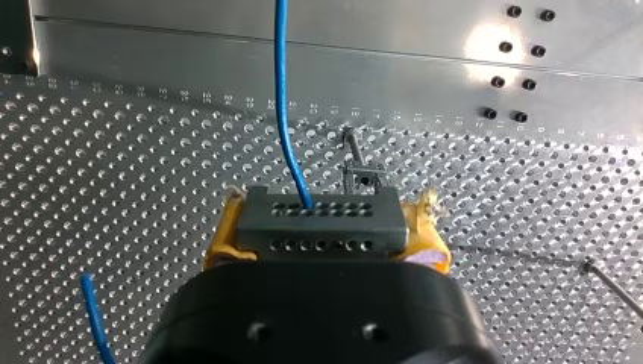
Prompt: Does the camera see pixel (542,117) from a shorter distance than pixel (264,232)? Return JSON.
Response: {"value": false}

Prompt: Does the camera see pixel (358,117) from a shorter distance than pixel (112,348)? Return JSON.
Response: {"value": true}

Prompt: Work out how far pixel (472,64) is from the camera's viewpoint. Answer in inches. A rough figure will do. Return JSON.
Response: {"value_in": 16}

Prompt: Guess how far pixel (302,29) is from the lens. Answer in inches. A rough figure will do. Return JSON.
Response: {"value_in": 16}

